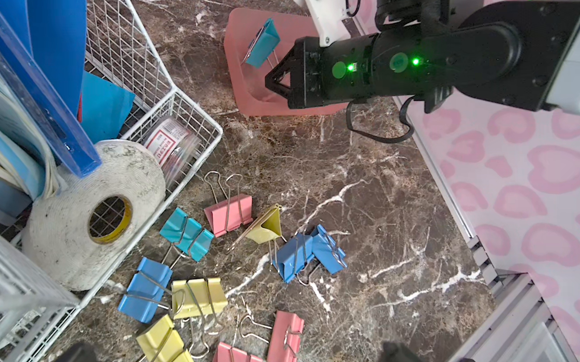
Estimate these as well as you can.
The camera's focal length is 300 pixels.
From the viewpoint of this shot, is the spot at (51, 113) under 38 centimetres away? Yes
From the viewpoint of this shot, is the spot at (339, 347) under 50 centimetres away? Yes
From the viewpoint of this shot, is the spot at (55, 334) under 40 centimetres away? Yes
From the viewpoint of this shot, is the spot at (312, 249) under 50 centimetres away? Yes
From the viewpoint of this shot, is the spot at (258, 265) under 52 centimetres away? Yes
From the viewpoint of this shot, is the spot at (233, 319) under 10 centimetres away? No
